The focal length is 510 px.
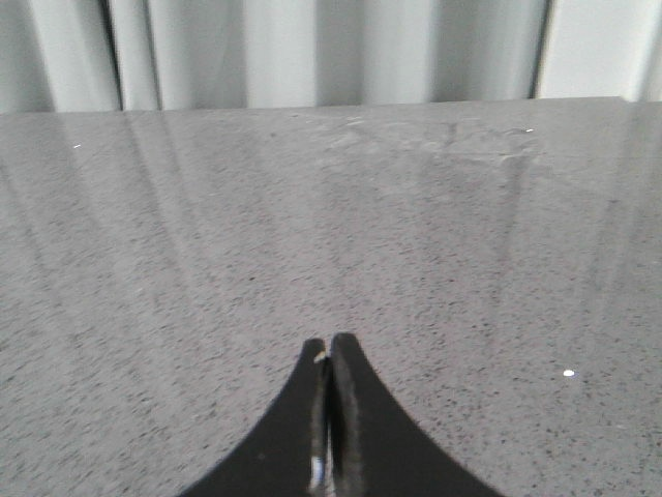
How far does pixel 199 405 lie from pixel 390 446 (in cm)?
23.8

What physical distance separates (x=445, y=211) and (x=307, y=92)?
1.148 ft

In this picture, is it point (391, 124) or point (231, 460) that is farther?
point (391, 124)

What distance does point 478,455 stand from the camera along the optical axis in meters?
0.251

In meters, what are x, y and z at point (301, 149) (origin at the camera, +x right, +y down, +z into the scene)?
(-0.031, -0.102, 0.597)

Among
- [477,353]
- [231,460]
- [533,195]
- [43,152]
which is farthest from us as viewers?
[43,152]

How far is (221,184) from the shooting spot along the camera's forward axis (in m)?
0.525

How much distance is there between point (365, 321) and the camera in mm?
337

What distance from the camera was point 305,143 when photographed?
2.008 feet

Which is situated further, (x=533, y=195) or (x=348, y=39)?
(x=348, y=39)

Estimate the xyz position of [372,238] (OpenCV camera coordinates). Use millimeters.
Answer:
(38, 2, 425)

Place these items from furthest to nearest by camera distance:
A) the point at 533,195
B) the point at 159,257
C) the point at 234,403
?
the point at 533,195, the point at 159,257, the point at 234,403

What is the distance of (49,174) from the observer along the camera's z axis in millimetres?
567

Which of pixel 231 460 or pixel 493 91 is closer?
pixel 231 460

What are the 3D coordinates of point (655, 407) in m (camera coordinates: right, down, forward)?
(0.173, 0.090, 0.270)

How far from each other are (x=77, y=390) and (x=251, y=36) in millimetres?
542

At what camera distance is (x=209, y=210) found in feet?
1.567

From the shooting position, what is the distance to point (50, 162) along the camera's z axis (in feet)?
1.951

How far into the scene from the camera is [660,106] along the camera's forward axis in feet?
2.167

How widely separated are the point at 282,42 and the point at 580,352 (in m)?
0.553

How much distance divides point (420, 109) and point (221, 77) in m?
0.285

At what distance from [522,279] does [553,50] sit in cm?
44.2

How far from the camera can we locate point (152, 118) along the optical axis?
71.0 centimetres
